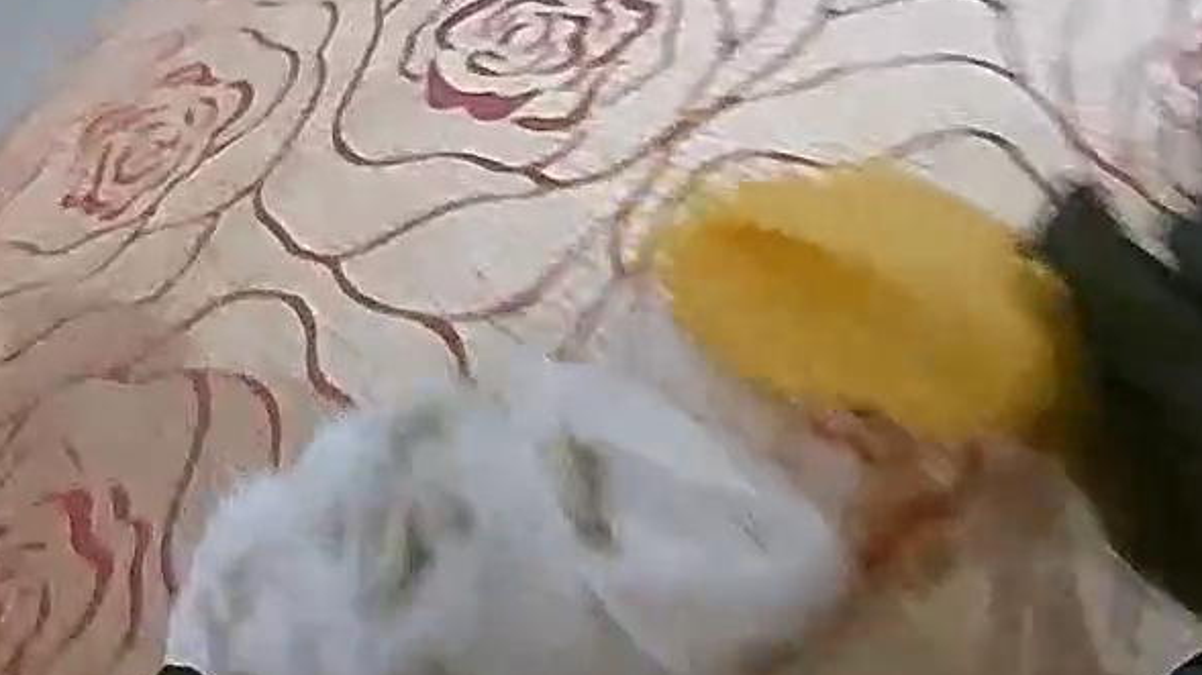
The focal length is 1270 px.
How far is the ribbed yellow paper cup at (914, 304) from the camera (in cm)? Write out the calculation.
Physical size ≈ 4.7 cm
Edge pixels: (662, 229), (1070, 351)
Apparent size = √((1070 - 662)² + (351 - 229)²) = 426 px
Depth = focal length · physical size / apparent size = 1270 · 4.7 / 426 = 14.0 cm
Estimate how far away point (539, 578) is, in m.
0.131
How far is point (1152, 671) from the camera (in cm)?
15.3
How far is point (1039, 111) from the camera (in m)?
0.245
